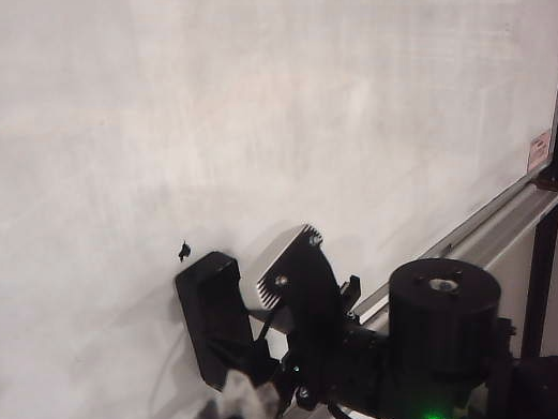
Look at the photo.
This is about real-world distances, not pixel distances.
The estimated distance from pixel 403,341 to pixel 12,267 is 24.7 centimeters.
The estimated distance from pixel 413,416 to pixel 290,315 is 9.9 centimeters.
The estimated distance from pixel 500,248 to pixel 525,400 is 48.9 centimeters.
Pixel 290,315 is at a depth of 32.9 centimeters.
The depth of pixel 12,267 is 29.7 centimeters.
